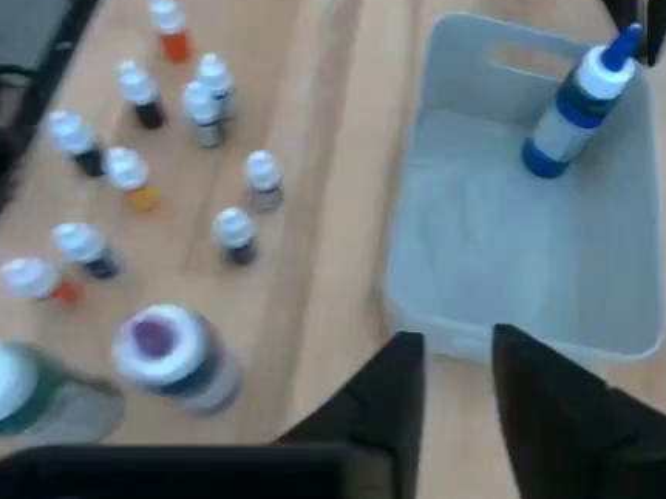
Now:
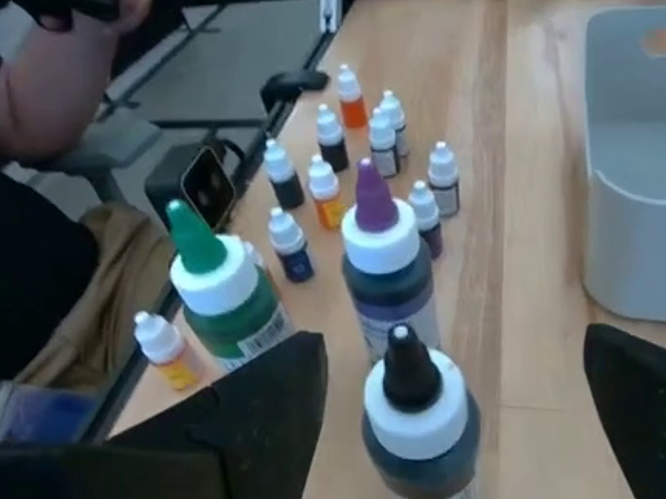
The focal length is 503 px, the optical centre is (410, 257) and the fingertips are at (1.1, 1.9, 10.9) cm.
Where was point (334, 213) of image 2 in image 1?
[144, 200]
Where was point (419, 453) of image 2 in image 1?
out of view
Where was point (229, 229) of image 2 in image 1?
[14, 195]
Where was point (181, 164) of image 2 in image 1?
out of view
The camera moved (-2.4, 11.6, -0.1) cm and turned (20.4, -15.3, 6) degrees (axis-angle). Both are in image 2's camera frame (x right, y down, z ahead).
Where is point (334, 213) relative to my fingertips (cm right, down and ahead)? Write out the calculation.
Match in image 1: (144, 200)
Lens distortion: small
Corrected for the turn = (144, 200) rotated by (-20.4, 15.3, -6) degrees = (298, 399)
Shift in y = 399 − 213 = 186 px
Pixels from centre = 399 − 257 = 142 px
Depth = (focal length × move down − pixels from centre × move ahead) ÷ shift = (503 × 11.6 − 142 × (-0.1)) ÷ 186 = (5834.8 − (-14.2)) ÷ 186 = 5849 ÷ 186 = 31.4 cm
Right of the camera = (x − centre x) × depth ÷ focal length = (334 − 410) × 31.4 ÷ 503 = -4.7 cm
Down from the camera = (y − centre y) × depth ÷ focal length = (213 − 257) × 31.4 ÷ 503 = -2.7 cm
From the fingertips = (right, down, depth) − fingertips = (-4.7, -2.7, 31.4) − (1.1, 1.9, 10.9) = (-5.8, -4.6, 20.5) cm
Is that point where the fingertips would close? no
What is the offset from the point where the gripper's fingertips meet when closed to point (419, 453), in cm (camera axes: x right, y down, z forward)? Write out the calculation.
Match in image 1: out of view, so can't triangulate
Depth by eye ≈ 13.4 cm
Right of the camera = (x − centre x) × depth ÷ focal length = (419 − 410) × 13.4 ÷ 503 = 0.2 cm
Down from the camera = (y − centre y) × depth ÷ focal length = (453 − 257) × 13.4 ÷ 503 = 5.2 cm
From the fingertips = (right, down, depth) − fingertips = (0.2, 5.2, 13.4) − (1.1, 1.9, 10.9) = (-0.9, 3.3, 2.5) cm
Is that point where the fingertips would close? no
